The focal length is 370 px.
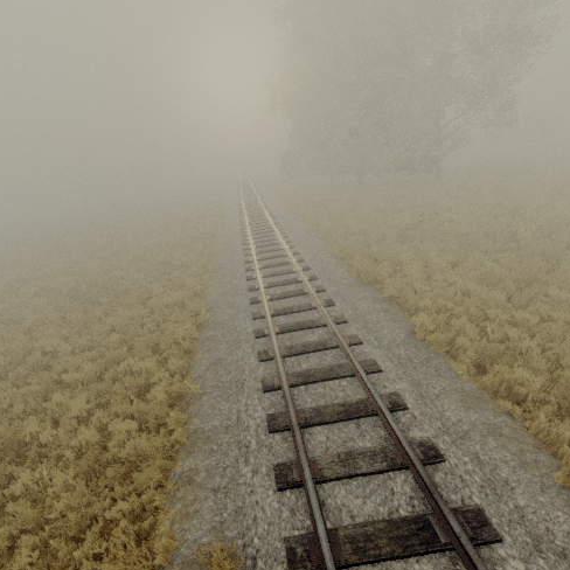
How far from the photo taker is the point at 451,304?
35.1 feet

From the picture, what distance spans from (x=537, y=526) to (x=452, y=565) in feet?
4.35

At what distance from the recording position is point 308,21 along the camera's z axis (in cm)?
2879

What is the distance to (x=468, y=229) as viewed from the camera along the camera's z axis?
58.0 ft

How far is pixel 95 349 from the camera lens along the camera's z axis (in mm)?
11135

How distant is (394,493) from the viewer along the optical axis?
16.6ft

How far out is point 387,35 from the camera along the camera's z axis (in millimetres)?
27381

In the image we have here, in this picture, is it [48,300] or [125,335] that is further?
[48,300]

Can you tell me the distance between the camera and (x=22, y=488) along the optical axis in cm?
614

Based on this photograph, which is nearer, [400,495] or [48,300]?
[400,495]

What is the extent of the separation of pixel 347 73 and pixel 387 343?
2830cm

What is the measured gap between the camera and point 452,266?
14.7 metres

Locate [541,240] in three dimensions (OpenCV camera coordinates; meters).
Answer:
(9.65, -1.61, 15.23)

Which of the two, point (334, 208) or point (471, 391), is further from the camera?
point (334, 208)

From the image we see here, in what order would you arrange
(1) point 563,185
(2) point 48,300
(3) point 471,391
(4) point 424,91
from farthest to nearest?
(4) point 424,91
(1) point 563,185
(2) point 48,300
(3) point 471,391

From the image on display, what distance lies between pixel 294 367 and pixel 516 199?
1996 cm

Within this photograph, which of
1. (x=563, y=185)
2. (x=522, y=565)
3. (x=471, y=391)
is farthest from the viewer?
(x=563, y=185)

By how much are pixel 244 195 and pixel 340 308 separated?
3363cm

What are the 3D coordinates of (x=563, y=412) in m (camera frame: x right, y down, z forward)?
(4.96, 2.33, 6.96)

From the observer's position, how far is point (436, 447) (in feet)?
18.6

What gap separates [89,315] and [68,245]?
2049 centimetres
